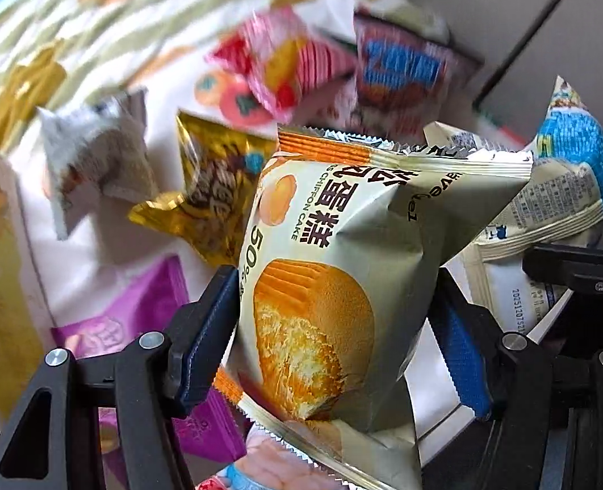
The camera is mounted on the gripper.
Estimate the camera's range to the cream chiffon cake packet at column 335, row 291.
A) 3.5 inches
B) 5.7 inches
A

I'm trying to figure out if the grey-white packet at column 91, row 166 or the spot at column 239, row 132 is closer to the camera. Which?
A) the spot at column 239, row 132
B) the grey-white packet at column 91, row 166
B

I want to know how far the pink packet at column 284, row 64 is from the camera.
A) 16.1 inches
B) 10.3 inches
B

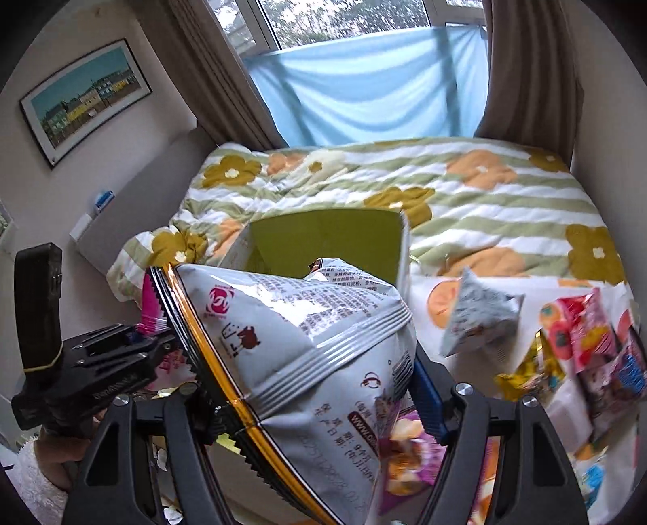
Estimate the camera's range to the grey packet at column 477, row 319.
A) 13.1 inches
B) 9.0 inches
B

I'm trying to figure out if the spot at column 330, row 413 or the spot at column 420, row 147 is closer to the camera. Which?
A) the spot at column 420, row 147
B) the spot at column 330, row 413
B

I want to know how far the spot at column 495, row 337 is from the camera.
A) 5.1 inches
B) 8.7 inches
B

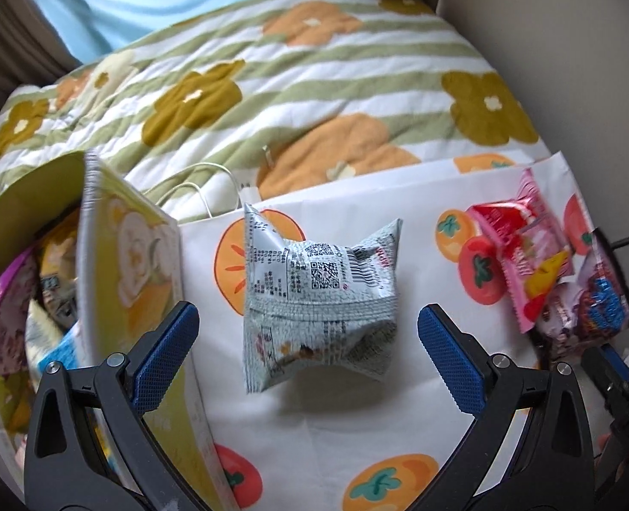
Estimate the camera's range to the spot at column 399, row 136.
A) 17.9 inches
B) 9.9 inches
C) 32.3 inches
A

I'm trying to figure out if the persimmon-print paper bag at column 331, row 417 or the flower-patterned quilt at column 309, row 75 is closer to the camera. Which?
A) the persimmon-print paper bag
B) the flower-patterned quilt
A

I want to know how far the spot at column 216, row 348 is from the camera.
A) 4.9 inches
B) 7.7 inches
B

